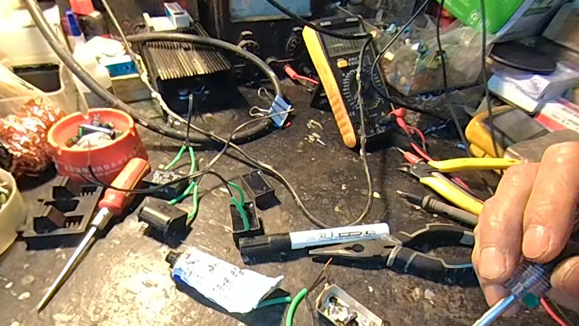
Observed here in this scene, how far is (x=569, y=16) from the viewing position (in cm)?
42.9

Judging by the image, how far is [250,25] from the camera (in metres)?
0.496

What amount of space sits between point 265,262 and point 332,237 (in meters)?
0.063

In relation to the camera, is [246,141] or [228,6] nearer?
[246,141]

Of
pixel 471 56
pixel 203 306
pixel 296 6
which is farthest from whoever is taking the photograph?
pixel 296 6

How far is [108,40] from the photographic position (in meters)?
0.483

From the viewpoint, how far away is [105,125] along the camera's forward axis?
14.91 inches

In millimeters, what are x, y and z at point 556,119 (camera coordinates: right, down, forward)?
(343, -56, 420)

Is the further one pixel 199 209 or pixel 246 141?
pixel 246 141

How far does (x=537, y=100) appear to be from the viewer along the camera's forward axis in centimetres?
42.9

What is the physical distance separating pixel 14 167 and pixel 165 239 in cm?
17.5

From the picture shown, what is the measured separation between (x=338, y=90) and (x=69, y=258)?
1.074 feet

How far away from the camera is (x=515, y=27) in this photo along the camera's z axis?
44.5 centimetres

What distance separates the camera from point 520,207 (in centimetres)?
15.1

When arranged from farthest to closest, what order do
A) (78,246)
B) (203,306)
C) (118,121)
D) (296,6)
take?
(296,6) → (118,121) → (78,246) → (203,306)

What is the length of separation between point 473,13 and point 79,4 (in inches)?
21.37

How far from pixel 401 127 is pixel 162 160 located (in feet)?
0.967

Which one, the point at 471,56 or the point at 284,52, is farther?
the point at 284,52

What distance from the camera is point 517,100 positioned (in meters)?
0.451

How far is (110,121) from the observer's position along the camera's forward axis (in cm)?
38.1

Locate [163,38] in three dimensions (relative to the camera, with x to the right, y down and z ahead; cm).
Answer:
(-18.2, -18.0, 48.7)

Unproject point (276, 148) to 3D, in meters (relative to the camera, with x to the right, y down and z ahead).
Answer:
(-0.015, -0.019, 0.422)

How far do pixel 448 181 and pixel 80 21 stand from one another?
52.9cm
